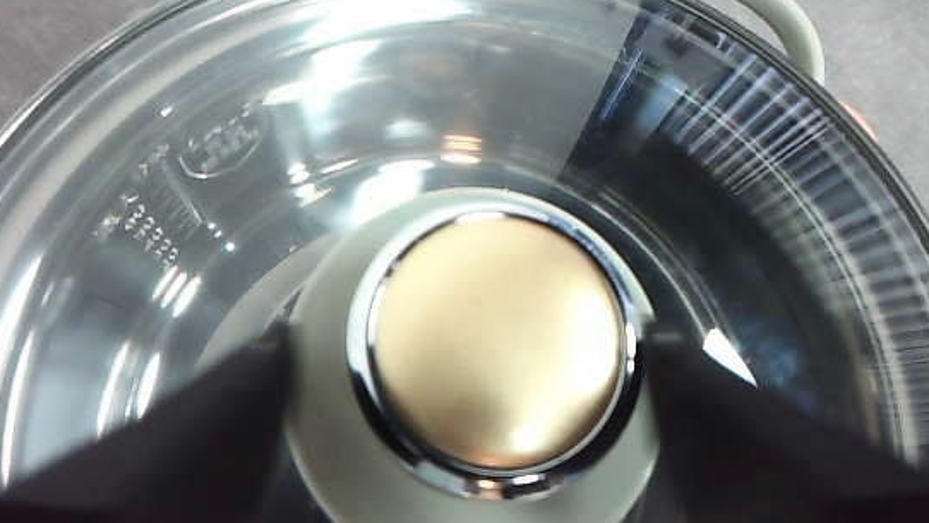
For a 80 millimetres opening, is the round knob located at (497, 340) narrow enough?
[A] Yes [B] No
[A]
